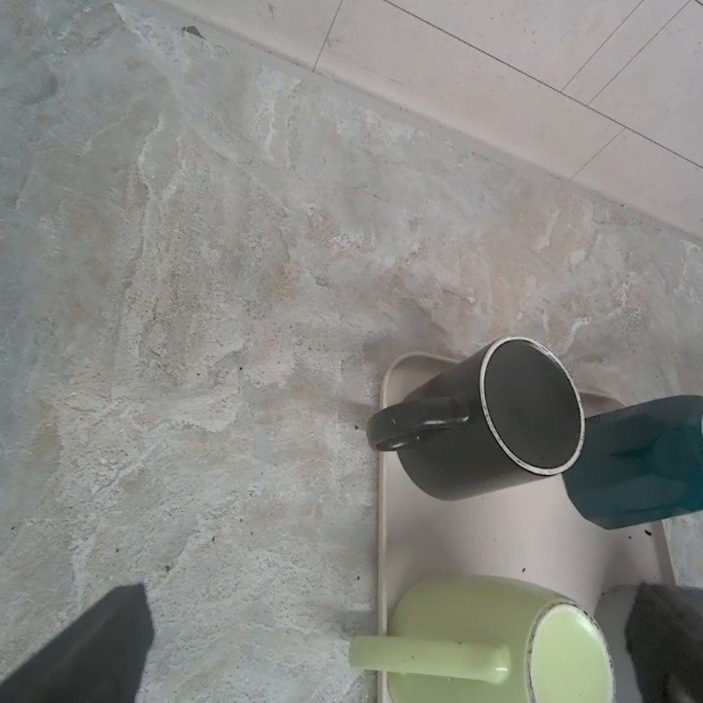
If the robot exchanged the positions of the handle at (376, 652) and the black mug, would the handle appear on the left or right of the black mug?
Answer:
right
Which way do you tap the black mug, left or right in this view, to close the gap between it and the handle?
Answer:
left
